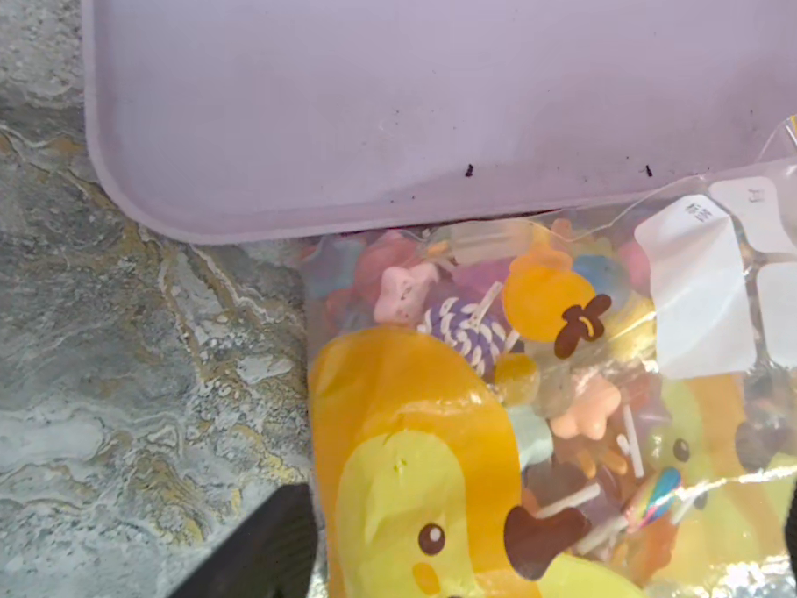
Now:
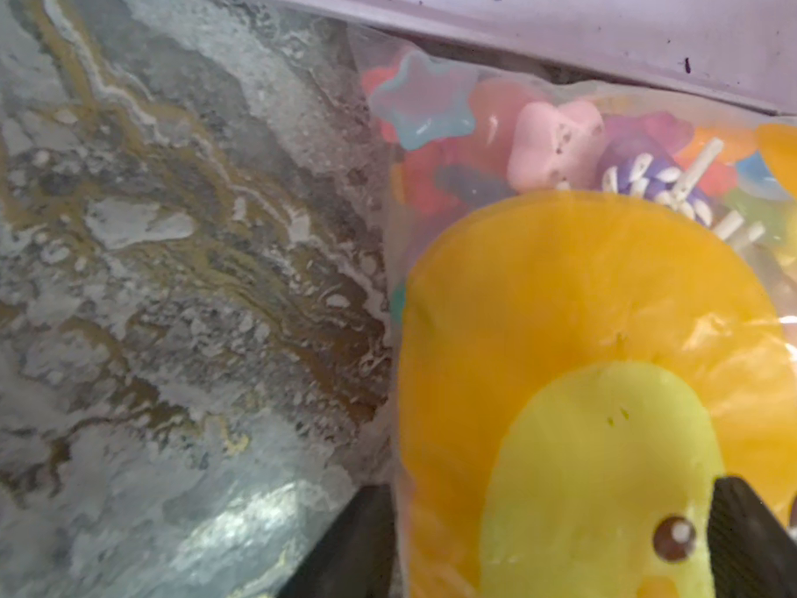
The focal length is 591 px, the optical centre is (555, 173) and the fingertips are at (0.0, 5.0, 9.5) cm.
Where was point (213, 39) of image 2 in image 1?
[290, 257]
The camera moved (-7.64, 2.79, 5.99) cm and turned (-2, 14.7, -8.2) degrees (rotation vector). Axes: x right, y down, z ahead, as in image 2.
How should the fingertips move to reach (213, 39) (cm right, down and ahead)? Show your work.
Match in image 1: (290, 257)
Lens distortion: small, but non-square pixels can throw off triangulation
Depth by eye ≈ 11.5 cm
Right of the camera ≈ -6.7 cm
Down from the camera ≈ -2.4 cm
From the fingertips = (right, down, depth) - fingertips = (-6.7, -2.4, 11.5) - (0.0, 5.0, 9.5) = (-6.7, -7.4, 2.0) cm
If I closed now, would that point be between the fingertips? no
